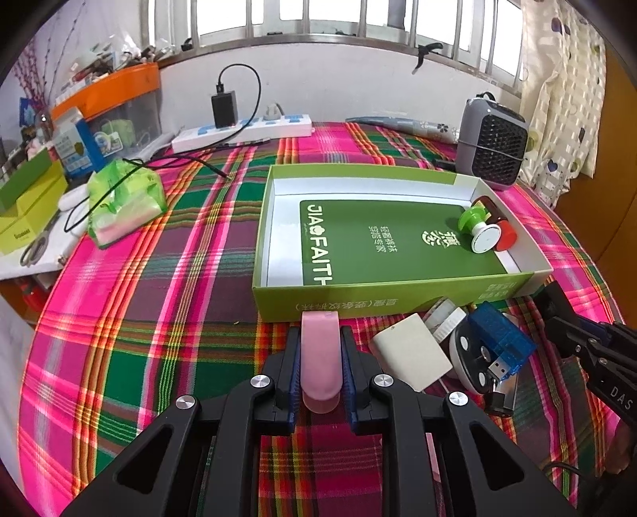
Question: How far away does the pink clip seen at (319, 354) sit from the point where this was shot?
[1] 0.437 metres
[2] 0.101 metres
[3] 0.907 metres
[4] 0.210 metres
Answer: 2

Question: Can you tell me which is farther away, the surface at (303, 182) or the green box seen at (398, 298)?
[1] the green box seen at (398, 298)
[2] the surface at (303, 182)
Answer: 2

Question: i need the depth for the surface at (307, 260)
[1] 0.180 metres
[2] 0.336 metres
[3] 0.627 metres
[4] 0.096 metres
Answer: 1

